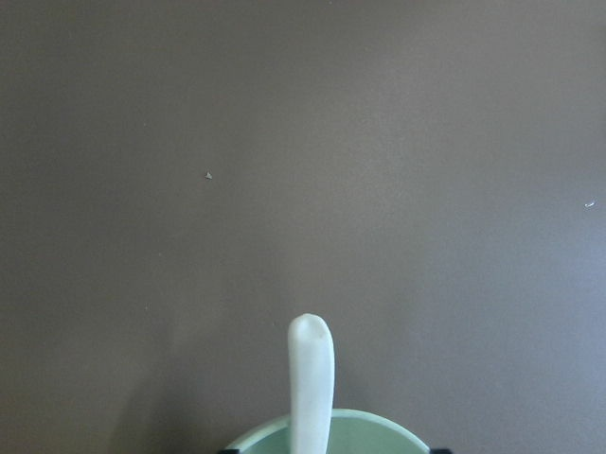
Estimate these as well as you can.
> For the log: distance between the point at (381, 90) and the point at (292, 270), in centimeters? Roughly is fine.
It's about 13 centimeters.
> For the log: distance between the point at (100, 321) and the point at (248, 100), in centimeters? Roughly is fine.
It's about 14 centimeters.
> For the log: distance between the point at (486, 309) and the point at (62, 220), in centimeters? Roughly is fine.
It's about 24 centimeters.
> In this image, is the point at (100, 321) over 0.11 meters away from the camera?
yes
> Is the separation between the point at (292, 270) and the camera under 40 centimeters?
yes
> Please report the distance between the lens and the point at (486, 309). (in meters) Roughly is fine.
Roughly 0.28 meters.
